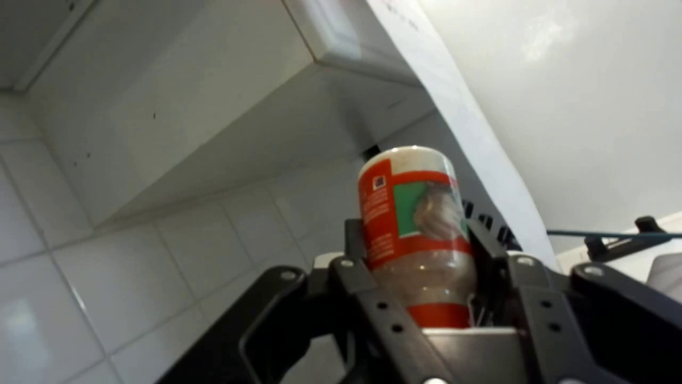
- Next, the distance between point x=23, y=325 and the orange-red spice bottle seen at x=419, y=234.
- Somewhere around 14.2 in.
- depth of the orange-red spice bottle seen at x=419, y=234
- Approximately 5.6 in.
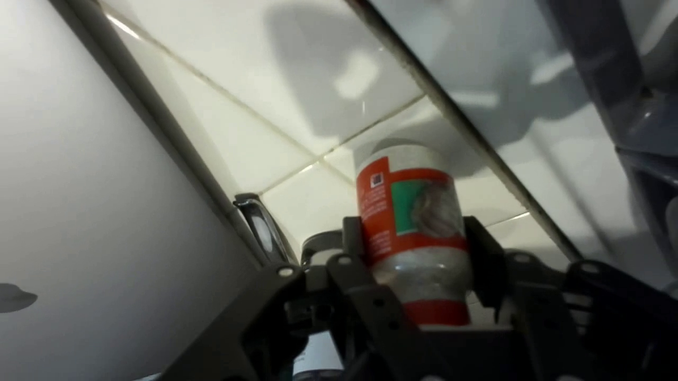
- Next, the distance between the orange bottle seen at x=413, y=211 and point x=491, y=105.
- Somewhere around 2.4 in.
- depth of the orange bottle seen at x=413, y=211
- Approximately 5.8 in.
